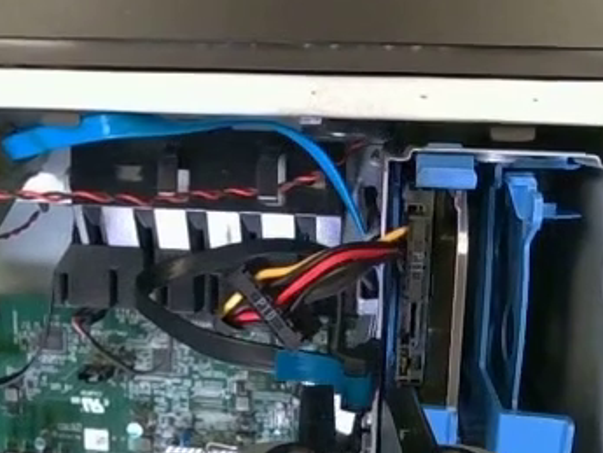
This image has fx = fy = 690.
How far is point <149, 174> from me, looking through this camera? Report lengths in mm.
Somewhere near 258 millimetres.

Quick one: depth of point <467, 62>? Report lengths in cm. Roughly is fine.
17 centimetres, roughly.

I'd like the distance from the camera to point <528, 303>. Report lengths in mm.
Estimated at 241 millimetres.

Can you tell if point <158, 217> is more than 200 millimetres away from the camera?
Yes.

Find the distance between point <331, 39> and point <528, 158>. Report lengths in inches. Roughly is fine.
Estimated: 3 inches.

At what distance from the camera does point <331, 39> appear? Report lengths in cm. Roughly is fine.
It's 18 centimetres away.

